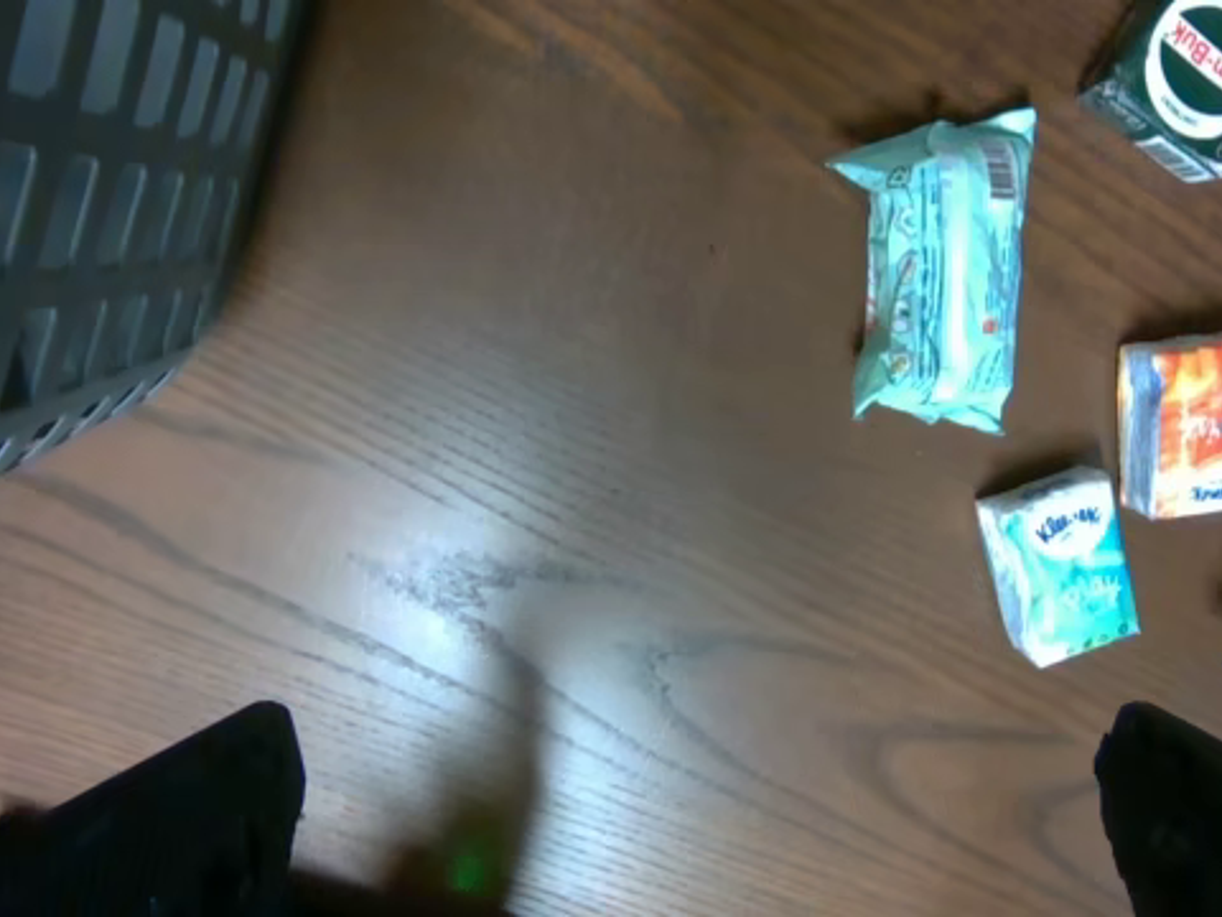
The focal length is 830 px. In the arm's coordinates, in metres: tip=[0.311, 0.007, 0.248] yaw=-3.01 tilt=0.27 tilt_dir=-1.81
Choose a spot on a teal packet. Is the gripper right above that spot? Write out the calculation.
Teal packet: at (938, 177)
Going straight down, the gripper lands at: (631, 418)
Gap right in the image ≈ 0.110 m
Gap up in the image ≈ 0.094 m
Image right, in the arm's axes = (cos(yaw), sin(yaw)) = (cos(-3.01), sin(-3.01)) = (-0.991, -0.131)
Image up, in the arm's axes = (-sin(yaw), cos(yaw)) = (0.131, -0.991)
Move = gap right × image right + gap up × image up = 0.110 × (-0.991, -0.131) + 0.094 × (0.131, -0.991) = (-0.097, -0.108) m
Target = tip + move = (0.311, 0.007) + (-0.097, -0.108) = (0.214, -0.101) m
Distance to move = √((-0.097)² + (-0.108)²) = 0.145 m
Lined up (within 0.02 m)? 0.145 ≥ 0.02, so no
